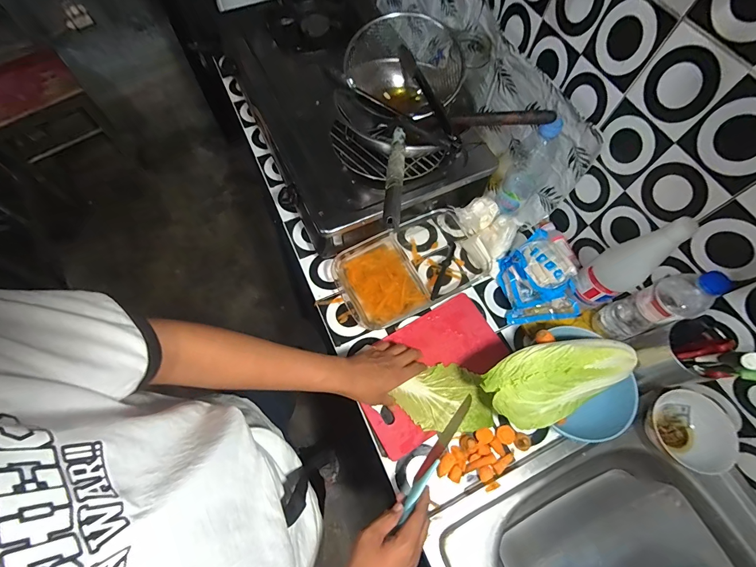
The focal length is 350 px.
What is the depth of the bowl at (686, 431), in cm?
54.9
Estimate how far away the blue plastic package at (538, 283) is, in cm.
65.0
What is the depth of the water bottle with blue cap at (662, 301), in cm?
55.1
